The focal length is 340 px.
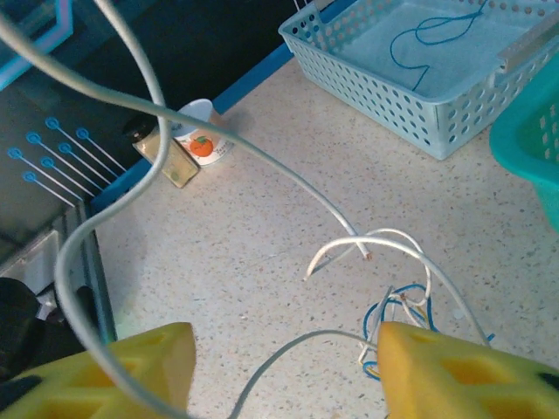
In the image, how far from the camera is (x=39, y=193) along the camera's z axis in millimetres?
567

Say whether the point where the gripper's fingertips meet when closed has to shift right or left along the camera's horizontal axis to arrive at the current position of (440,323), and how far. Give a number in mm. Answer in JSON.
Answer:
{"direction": "right", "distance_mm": 118}

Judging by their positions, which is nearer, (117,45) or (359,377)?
(359,377)

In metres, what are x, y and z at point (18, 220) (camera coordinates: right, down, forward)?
(-0.444, 0.012, 0.574)

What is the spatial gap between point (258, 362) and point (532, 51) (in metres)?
0.339

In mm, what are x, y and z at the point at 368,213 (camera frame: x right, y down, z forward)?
(86, 0, 336)

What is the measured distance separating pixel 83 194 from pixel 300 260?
0.463 meters

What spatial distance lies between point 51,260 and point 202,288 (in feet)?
1.053

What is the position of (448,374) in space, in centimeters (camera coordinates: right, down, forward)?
(3.2, 3.1, 6.4)

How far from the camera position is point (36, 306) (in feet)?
1.062

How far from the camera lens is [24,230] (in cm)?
58.8

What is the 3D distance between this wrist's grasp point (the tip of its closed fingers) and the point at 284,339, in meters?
0.220

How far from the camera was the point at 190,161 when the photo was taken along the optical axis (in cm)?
48.3

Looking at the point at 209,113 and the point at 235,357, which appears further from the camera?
the point at 209,113

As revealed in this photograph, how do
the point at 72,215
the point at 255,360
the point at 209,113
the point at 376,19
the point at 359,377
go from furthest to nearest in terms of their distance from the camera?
the point at 72,215 → the point at 376,19 → the point at 209,113 → the point at 255,360 → the point at 359,377

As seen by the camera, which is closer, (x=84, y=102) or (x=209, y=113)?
(x=209, y=113)

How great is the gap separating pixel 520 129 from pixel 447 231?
112mm

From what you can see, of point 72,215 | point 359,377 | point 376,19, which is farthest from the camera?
point 72,215

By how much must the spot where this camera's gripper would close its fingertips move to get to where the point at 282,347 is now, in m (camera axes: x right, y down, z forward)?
(0.000, 0.079, 0.194)

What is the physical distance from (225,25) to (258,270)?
1.433ft

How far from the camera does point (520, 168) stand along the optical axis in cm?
18.4

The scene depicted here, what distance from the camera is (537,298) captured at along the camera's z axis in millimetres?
237

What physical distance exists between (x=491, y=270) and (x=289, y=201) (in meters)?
0.208

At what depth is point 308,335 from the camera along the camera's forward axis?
283 mm

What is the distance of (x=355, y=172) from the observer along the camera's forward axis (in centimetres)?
37.2

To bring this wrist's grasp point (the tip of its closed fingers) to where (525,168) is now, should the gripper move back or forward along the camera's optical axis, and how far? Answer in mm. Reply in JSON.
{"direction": "forward", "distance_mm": 90}

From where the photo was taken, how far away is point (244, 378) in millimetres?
294
